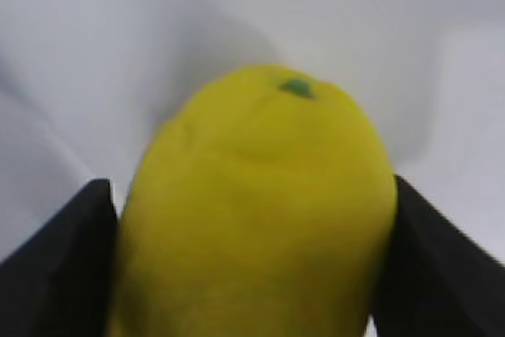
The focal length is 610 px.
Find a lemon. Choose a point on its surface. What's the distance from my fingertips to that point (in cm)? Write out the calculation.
Where the fingertips would meet: at (242, 219), depth ≈ 12.1 cm
Lemon: at (258, 216), depth ≈ 9.2 cm
Ahead = object depth − fingertip depth = 9.2 − 12.1 = -2.9 cm
Right of the fingertips ≈ 0.3 cm
Down from the fingertips ≈ -0.6 cm
Distance = √(ahead² + right² + down²) = √((-2.9)² + 0.3² + (-0.6)²) = 3.0 cm
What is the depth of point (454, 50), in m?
0.120
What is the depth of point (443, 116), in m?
0.124
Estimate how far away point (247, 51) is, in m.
0.128
